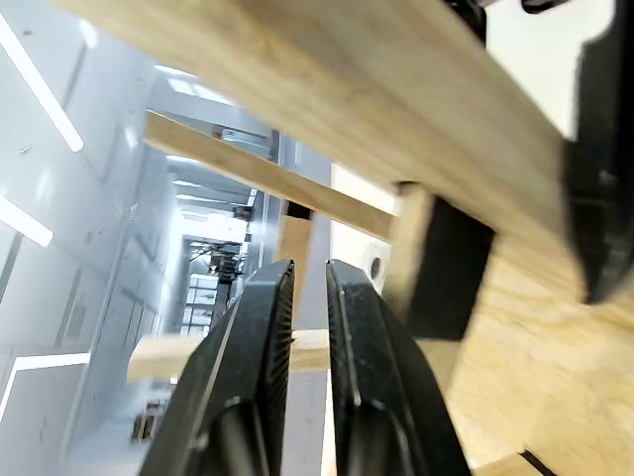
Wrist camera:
Camera-to-spot at pixel <341, 304> range (millimeters)? A rough figure will do. Reply in plain English. Answer: Roughly 69 mm.
Camera-to-spot at pixel <288, 23> range (millimeters)? A rough figure will do. Reply in plain English. Answer: Roughly 60 mm.
Camera-to-spot at pixel <366, 309> range (millimeters)? A rough figure will do. Reply in plain English. Answer: Roughly 68 mm.
Camera-to-spot at pixel <355, 286> range (millimeters)? A rough figure will do. Reply in plain English. Answer: Roughly 74 mm.
